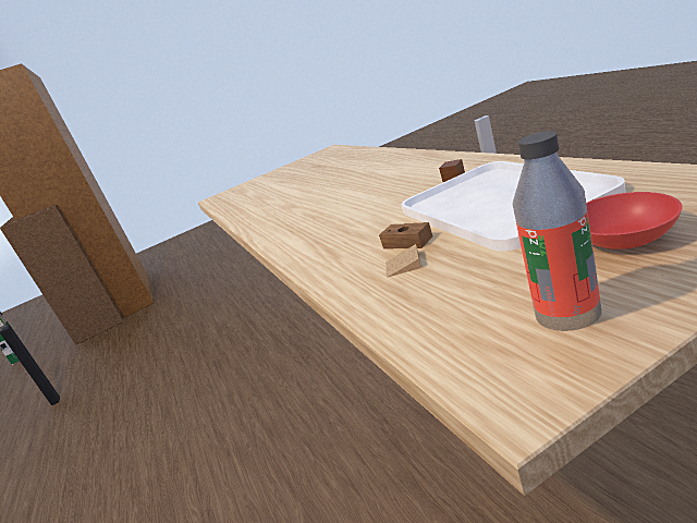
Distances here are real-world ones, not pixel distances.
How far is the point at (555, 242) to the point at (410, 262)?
0.262 m

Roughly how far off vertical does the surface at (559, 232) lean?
0°

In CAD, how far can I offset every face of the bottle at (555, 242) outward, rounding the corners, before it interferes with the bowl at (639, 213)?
0.069 m

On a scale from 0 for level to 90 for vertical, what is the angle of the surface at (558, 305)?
90°

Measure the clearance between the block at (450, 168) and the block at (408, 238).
0.222 m

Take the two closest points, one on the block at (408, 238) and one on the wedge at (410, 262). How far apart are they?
0.015 m

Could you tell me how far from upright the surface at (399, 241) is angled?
0°

